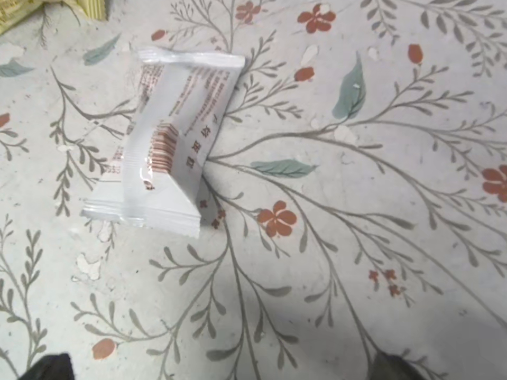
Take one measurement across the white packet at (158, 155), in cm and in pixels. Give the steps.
Real span ≈ 8.5 cm
Edges: (139, 225), (186, 53)
Span in the image = sqrt((186 - 139)^2 + (225 - 53)^2) = 178 px
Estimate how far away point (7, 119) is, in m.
0.203
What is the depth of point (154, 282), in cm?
15.8
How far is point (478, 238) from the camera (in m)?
0.136
